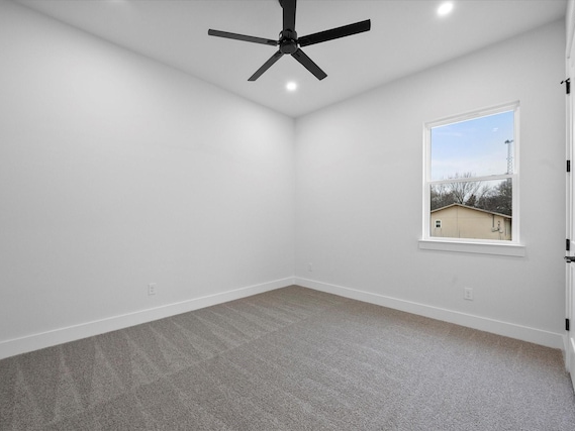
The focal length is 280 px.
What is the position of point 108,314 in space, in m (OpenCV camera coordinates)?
(-1.89, 1.04, 2.87)

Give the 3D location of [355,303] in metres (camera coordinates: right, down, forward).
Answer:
(0.93, 1.22, 3.89)

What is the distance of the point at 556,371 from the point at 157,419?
289 cm

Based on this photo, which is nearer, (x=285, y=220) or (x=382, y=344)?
(x=382, y=344)

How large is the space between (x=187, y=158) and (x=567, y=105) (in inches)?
152

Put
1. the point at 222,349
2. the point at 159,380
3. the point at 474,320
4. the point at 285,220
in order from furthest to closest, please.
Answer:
the point at 285,220, the point at 474,320, the point at 222,349, the point at 159,380

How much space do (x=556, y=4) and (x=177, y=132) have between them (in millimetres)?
3884

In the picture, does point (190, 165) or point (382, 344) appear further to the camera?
point (190, 165)

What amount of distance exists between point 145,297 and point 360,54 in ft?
12.0

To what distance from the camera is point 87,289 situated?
2734 mm

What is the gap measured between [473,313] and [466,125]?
6.92ft

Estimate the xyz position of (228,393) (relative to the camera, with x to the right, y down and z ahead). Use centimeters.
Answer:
(-40, 121, 188)

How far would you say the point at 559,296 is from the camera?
261 cm

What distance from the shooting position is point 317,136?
4.64 meters

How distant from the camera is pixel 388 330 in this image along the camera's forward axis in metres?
2.96

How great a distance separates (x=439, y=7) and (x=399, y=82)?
4.02 ft

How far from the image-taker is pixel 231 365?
2.22 metres

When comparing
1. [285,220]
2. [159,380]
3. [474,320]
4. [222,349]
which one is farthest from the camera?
[285,220]

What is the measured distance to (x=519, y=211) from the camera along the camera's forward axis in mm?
2826

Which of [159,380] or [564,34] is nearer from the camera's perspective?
[159,380]

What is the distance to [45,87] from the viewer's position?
2.50 metres

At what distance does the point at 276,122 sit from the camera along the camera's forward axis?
15.4 feet

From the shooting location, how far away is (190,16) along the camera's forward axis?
2535mm
